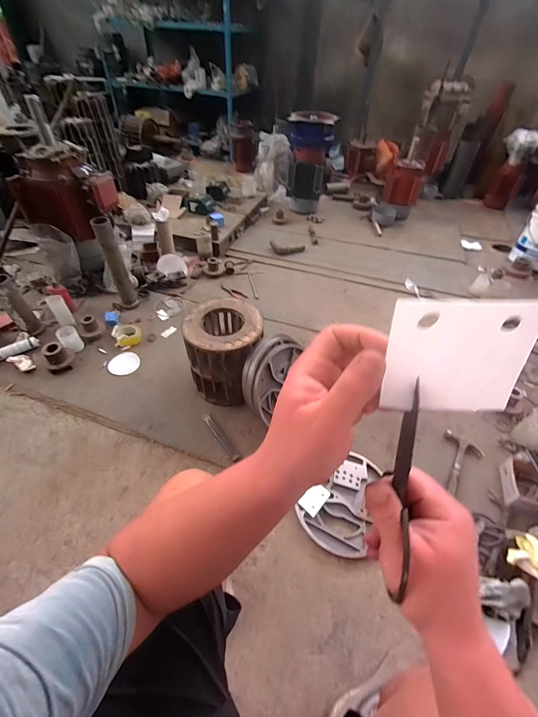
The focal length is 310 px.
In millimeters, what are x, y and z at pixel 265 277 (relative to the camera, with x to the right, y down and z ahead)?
(-23, -510, 1972)

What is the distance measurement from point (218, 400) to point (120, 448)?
0.396 meters

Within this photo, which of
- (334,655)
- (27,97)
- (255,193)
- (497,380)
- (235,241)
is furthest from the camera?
(255,193)

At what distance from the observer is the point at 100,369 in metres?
1.408

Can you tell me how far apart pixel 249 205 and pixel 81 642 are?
8.711 ft

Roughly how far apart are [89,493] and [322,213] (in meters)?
2.577

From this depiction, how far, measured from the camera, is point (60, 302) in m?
1.453

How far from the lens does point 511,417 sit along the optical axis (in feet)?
4.331

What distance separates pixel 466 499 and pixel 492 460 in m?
0.231

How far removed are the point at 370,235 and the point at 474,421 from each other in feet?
5.591

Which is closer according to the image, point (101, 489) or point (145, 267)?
point (101, 489)

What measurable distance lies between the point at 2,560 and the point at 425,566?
4.031 feet

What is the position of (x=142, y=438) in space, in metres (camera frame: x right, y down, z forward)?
(-0.479, 0.300, 1.185)

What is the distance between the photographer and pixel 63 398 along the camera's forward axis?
1.303 metres

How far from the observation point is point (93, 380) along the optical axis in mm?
1376

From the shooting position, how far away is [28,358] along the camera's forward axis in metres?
1.400

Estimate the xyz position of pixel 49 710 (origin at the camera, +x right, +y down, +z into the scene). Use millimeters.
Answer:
(-151, 243, 217)

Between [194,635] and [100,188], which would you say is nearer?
[194,635]

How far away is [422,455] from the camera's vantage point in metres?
1.187

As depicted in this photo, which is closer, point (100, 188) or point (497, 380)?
point (497, 380)

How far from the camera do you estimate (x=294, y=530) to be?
980 mm

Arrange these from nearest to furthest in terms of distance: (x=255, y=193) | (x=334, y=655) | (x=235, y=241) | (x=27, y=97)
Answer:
1. (x=334, y=655)
2. (x=27, y=97)
3. (x=235, y=241)
4. (x=255, y=193)

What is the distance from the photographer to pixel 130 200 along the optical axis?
2416 mm
